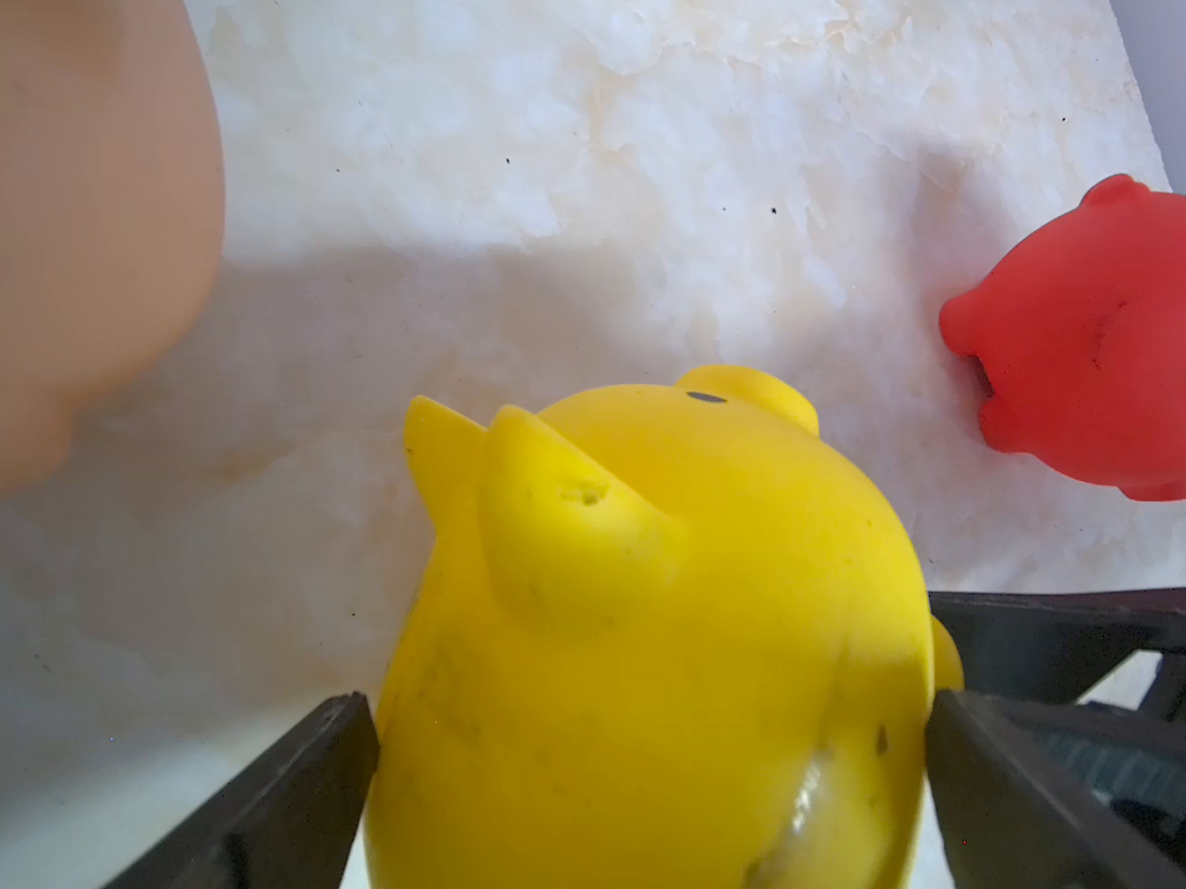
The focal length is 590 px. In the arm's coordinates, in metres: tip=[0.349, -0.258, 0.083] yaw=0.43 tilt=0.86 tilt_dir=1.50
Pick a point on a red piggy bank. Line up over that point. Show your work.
Red piggy bank: pixel (1145, 355)
Spot straight below the gripper: (642, 734)
Offset right in the image ≈ 0.207 m
Offset up in the image ≈ 0.093 m
Image right, in the arm's axes = (cos(yaw), sin(yaw)) = (cos(0.43), sin(0.43)) = (0.909, 0.417)
Image up, in the arm's axes = (-sin(yaw), cos(yaw)) = (-0.417, 0.909)
Move = offset right × image right + offset up × image up = 0.207 × (0.909, 0.417) + 0.093 × (-0.417, 0.909) = (0.149, 0.171) m
New position = tip + move = (0.349, -0.258) + (0.149, 0.171) = (0.498, -0.087) m
Length of the move = √(0.149² + 0.171²) = 0.227 m
Lined up before moving (within 0.02 m)? 0.227 ≥ 0.02, so no
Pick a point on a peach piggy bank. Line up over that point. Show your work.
Peach piggy bank: pixel (9, 160)
Spot straight below the gripper: (642, 734)
Offset right in the image ≈ -0.084 m
Offset up in the image ≈ 0.063 m
Image right, in the arm's axes = (cos(yaw), sin(yaw)) = (cos(0.43), sin(0.43)) = (0.909, 0.417)
Image up, in the arm's axes = (-sin(yaw), cos(yaw)) = (-0.417, 0.909)
Move = offset right × image right + offset up × image up = -0.084 × (0.909, 0.417) + 0.063 × (-0.417, 0.909) = (-0.103, 0.022) m
New position = tip + move = (0.349, -0.258) + (-0.103, 0.022) = (0.246, -0.236) m
Length of the move = √((-0.103)² + 0.022²) = 0.105 m
Lined up before moving (within 0.02 m)? 0.105 ≥ 0.02, so no
